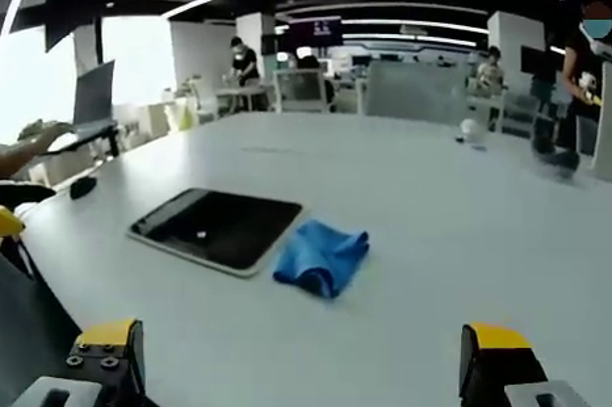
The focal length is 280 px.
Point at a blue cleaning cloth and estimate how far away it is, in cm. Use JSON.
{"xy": [321, 257], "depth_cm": 26.2}
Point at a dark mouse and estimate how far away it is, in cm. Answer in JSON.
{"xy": [82, 185], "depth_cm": 51.9}
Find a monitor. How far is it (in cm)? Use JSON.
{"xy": [93, 91], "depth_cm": 80.0}
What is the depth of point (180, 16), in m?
4.747
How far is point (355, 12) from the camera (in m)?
5.096
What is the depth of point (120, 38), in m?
3.794
